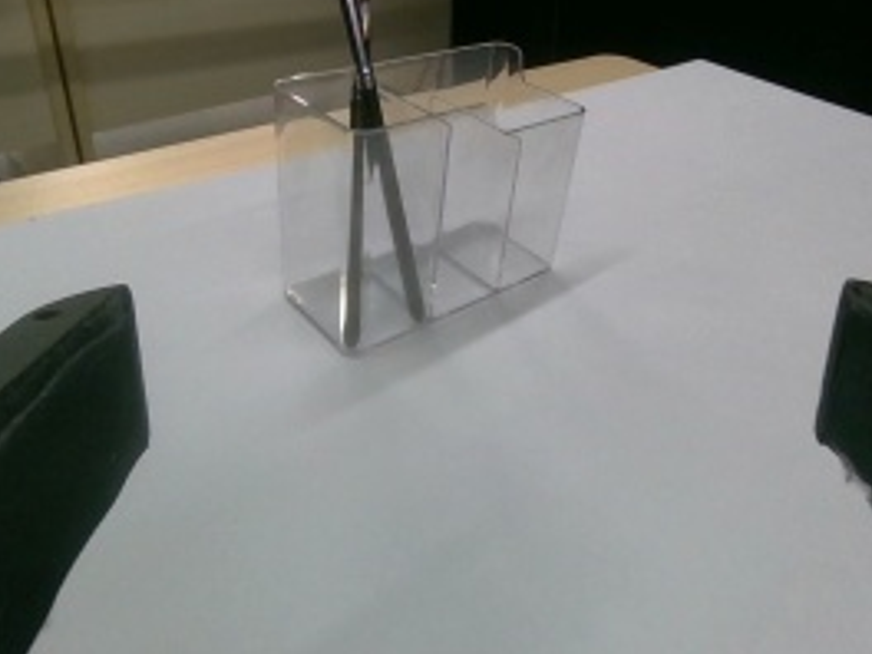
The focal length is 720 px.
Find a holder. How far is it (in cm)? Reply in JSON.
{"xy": [437, 180], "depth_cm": 27.6}
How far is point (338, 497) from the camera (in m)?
0.241
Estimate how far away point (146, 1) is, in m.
1.408
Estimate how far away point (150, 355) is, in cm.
29.1
